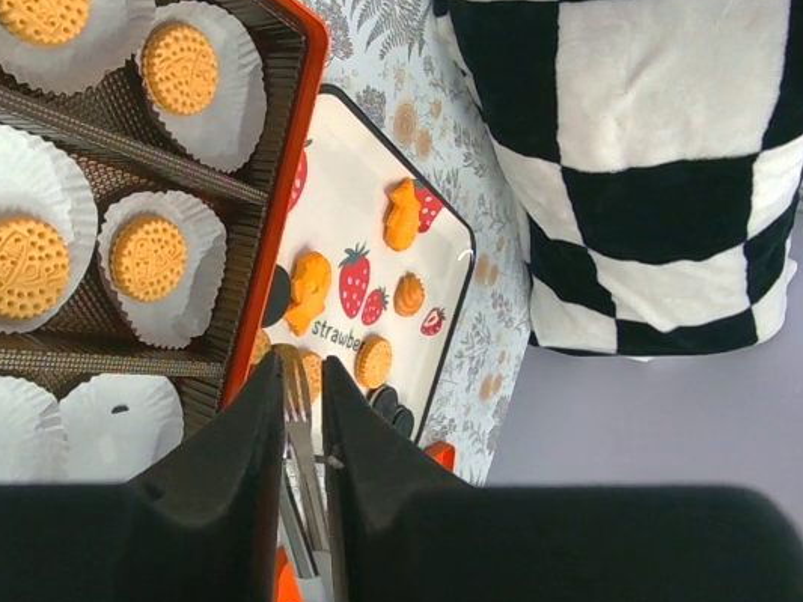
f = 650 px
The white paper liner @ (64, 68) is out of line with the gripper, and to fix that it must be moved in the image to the right.
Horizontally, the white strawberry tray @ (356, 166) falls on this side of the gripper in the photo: right
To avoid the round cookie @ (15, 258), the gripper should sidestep right.
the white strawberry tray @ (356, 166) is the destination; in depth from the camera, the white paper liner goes farther
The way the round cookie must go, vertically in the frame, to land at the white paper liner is up.
